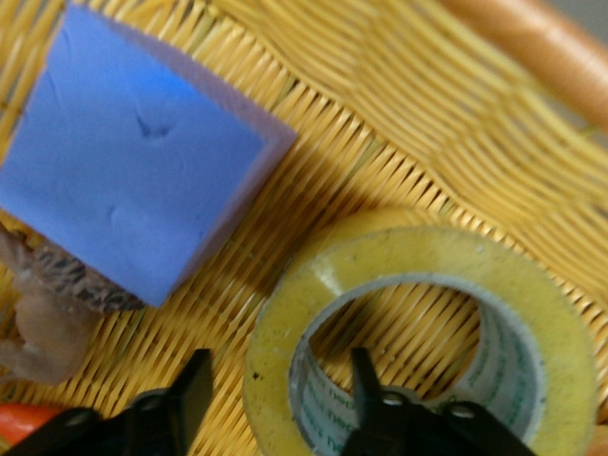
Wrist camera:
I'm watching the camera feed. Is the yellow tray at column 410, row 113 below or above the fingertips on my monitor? above
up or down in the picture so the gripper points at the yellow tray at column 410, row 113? up
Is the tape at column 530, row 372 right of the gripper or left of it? right
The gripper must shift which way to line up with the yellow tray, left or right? right
